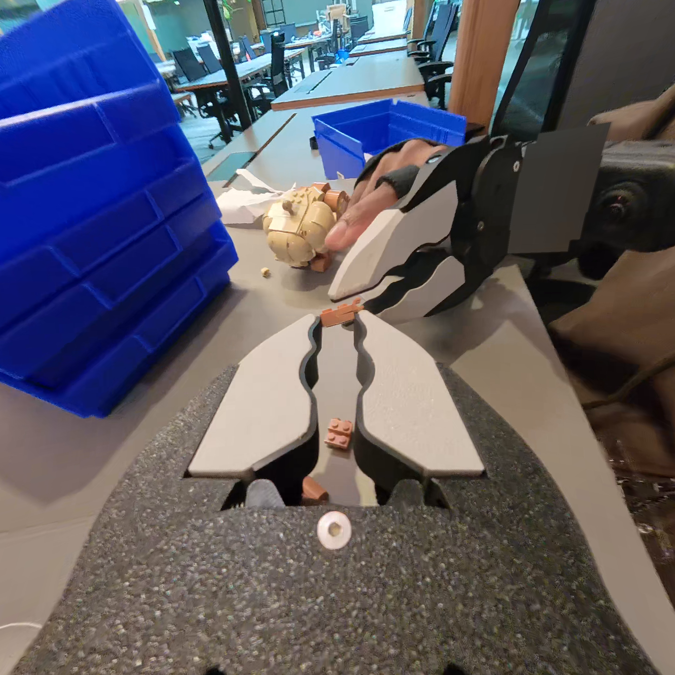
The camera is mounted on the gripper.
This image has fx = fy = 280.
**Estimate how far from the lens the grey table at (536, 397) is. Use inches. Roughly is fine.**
about 8 inches

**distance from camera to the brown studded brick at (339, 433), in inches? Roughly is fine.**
about 8 inches

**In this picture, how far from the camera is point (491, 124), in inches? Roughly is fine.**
about 52 inches

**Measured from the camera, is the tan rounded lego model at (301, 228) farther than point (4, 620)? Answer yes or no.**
yes

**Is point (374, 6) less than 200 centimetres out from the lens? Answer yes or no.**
no

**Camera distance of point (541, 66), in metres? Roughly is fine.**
about 1.10 metres

